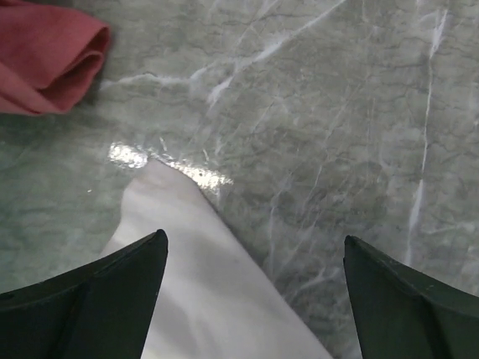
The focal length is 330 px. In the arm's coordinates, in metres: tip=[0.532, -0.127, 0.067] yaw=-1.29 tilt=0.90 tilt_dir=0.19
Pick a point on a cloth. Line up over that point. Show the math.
Cloth: pixel (53, 46)
Spot straight below the gripper: (248, 233)
Gap right in the picture ≈ -0.097 m
Gap up in the picture ≈ 0.092 m
Picture right, in the arm's axes = (cos(yaw), sin(yaw)) = (cos(-1.29), sin(-1.29)) = (0.277, -0.961)
Picture up, in the arm's axes = (-sin(yaw), cos(yaw)) = (0.961, 0.277)
Move = gap right · picture right + gap up · picture up = -0.097 · (0.277, -0.961) + 0.092 · (0.961, 0.277) = (0.062, 0.119) m
New position = tip + move = (0.532, -0.127) + (0.062, 0.119) = (0.594, -0.008) m
Length of the move = √(0.062² + 0.119²) = 0.134 m
Lined up to begin with (within 0.02 m)? 0.134 ≥ 0.02, so no
